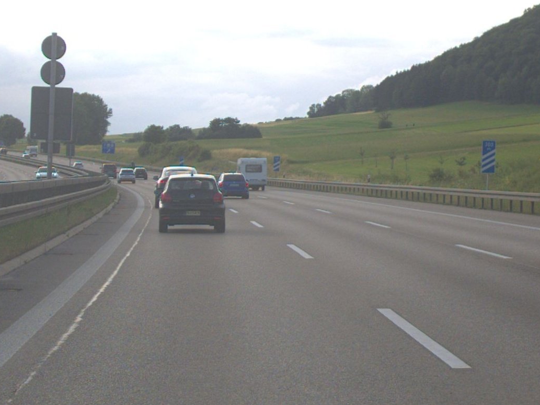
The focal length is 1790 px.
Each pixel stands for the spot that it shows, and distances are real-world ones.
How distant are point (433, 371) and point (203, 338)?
10.6ft

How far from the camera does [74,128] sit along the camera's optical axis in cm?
5427

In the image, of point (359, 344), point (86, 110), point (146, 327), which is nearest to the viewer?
point (359, 344)

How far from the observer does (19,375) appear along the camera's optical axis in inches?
525

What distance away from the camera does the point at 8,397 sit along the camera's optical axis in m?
12.1

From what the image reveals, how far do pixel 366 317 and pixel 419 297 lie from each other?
344cm

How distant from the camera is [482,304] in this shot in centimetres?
2102

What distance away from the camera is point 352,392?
12.5 m

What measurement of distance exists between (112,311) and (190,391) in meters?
6.99

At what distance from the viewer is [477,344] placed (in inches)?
638

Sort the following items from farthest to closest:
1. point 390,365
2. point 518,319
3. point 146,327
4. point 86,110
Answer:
point 86,110
point 518,319
point 146,327
point 390,365

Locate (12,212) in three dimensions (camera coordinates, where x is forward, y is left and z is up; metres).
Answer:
(29.20, 4.21, -0.17)

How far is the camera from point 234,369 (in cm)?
1409

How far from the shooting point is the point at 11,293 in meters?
22.0

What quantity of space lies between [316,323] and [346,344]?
6.85 feet

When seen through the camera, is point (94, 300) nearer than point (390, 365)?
No

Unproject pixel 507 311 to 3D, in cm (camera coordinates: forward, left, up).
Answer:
(2006, -266, -121)

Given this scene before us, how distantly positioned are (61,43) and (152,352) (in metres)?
39.8

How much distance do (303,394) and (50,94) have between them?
42.5 metres

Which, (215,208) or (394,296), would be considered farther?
(215,208)

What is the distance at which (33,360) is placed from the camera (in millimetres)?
14437

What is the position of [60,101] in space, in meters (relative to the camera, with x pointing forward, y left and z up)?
(54.19, 6.35, 3.06)

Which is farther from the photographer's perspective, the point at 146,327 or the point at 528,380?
the point at 146,327
